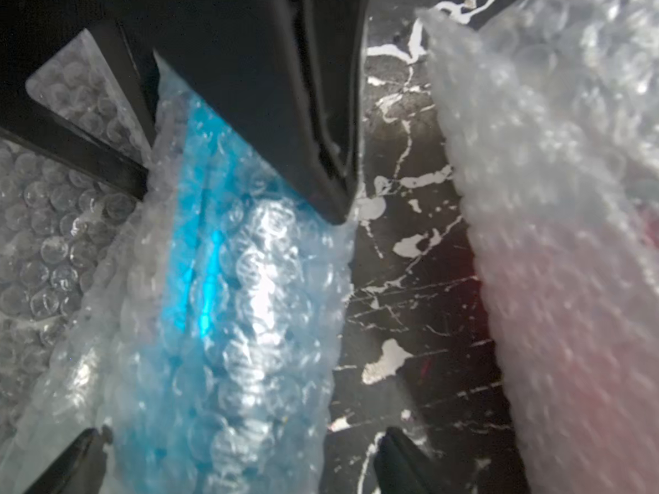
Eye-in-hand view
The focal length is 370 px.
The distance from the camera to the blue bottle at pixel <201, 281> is 8.9 cm.
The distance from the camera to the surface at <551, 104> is 10.7 cm.
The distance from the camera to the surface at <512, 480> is 15.5 cm.
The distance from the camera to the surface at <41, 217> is 12.2 cm.
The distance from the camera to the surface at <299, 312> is 9.8 cm.
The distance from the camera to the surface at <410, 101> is 16.0 cm.
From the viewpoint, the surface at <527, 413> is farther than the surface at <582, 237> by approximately 3.0 cm.
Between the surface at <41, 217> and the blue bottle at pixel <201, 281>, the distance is 8.6 cm.
